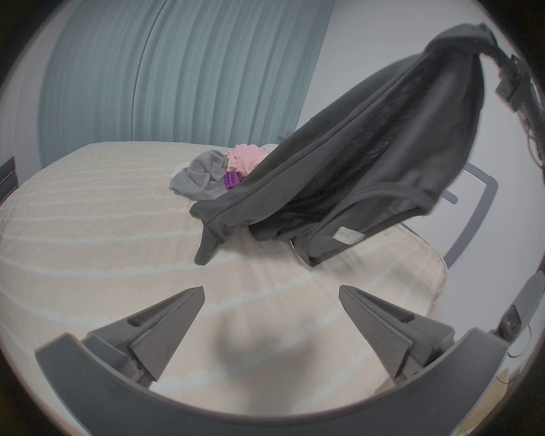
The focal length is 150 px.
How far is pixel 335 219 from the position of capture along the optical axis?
158 millimetres

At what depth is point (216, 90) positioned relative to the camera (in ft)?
3.43

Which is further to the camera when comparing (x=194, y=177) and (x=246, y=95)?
(x=246, y=95)

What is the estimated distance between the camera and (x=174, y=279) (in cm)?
17.7

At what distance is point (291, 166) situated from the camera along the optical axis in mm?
136

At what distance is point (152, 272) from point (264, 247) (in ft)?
0.65

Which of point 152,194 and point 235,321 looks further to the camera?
point 152,194

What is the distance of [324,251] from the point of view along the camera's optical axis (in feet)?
0.67

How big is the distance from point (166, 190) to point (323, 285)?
44.6cm

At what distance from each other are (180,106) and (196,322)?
1621 mm

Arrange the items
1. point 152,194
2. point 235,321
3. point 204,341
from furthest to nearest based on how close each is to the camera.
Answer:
point 152,194
point 235,321
point 204,341

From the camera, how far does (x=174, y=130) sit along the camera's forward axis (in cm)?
111.3

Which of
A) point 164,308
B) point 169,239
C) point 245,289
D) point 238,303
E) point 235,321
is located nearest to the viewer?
point 164,308

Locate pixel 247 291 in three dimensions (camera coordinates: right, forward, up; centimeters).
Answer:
(-3.5, 19.9, -10.6)

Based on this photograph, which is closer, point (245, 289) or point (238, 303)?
point (238, 303)

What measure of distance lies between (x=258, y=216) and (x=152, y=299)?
17.9 cm

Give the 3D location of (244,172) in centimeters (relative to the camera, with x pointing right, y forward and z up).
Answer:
(-8.6, 44.1, 14.2)

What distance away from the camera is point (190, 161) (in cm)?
60.9

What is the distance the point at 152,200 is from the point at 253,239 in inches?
10.79

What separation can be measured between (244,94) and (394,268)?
1.69 metres

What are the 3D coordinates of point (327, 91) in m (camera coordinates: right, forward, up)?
(0.513, 1.055, 1.180)

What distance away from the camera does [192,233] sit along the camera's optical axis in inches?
10.28

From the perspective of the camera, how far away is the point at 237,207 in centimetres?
17.4
